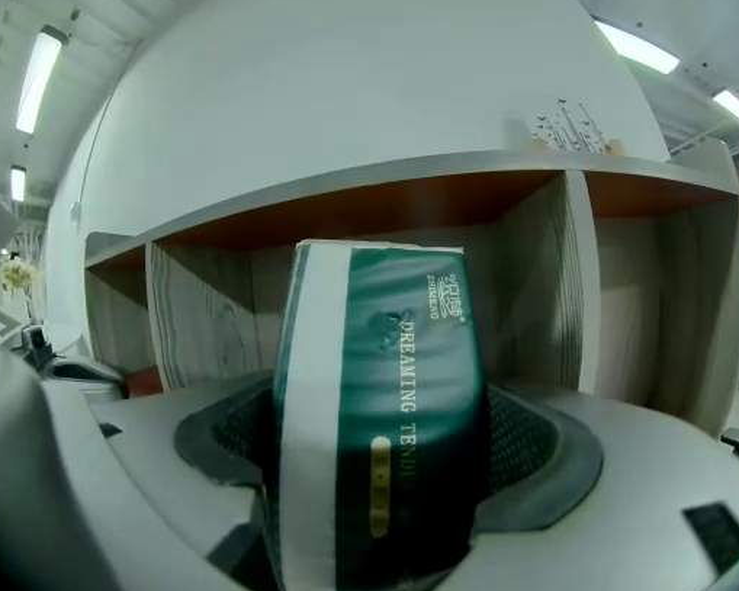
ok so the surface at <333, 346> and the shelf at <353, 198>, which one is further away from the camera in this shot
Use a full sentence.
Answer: Of the surface at <333, 346> and the shelf at <353, 198>, the one with the larger depth is the shelf at <353, 198>.
